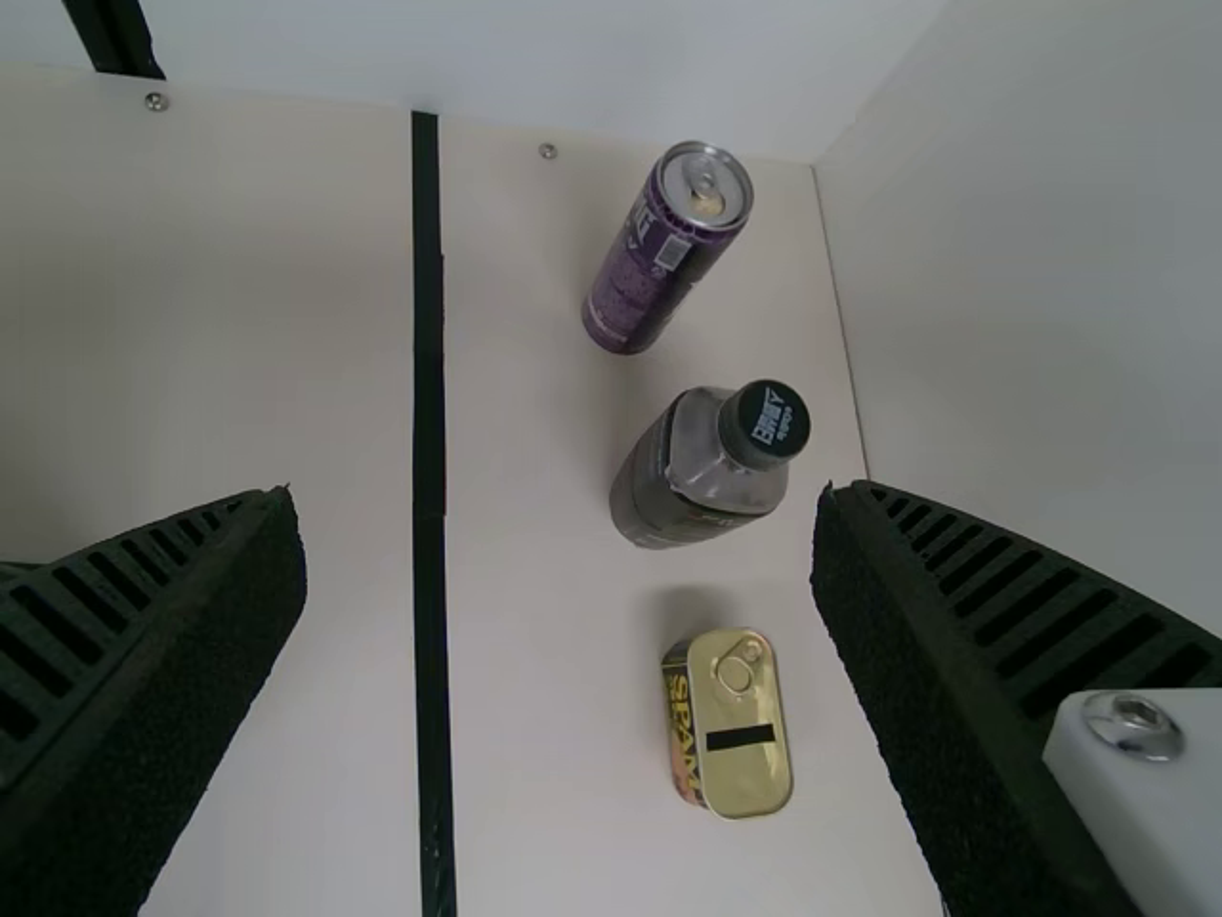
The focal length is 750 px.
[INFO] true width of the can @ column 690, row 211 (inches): 2
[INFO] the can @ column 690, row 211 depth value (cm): 38
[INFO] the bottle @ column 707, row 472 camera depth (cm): 36
